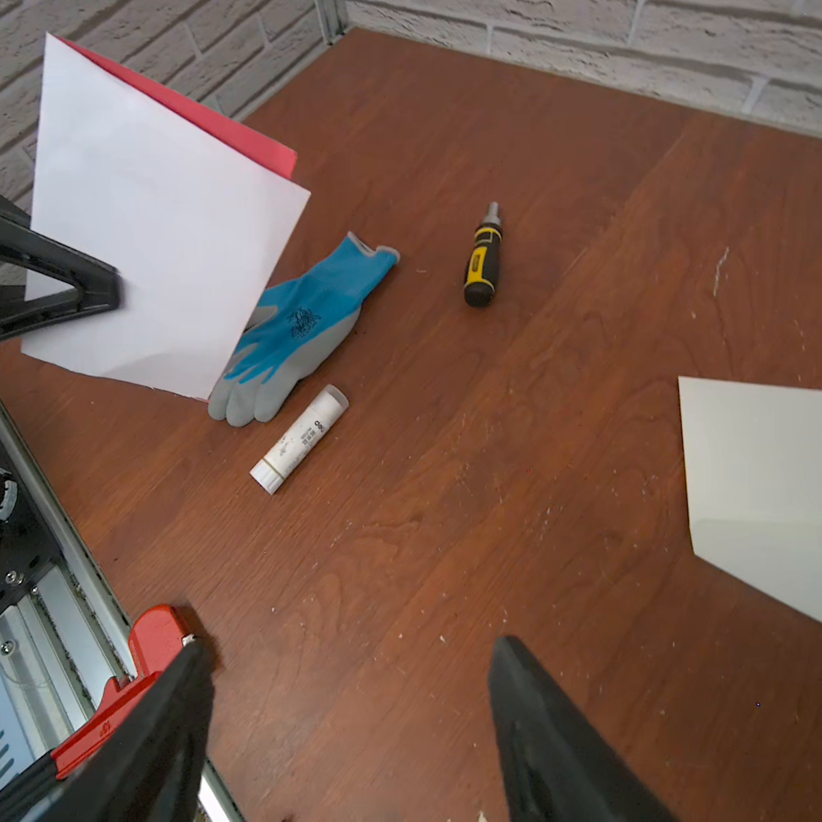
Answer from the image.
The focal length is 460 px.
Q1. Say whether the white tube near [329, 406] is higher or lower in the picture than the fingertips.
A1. higher

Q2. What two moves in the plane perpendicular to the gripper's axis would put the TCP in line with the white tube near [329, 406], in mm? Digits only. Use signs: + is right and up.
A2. [-13, -91]

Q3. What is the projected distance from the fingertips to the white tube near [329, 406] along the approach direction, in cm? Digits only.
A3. 28.2

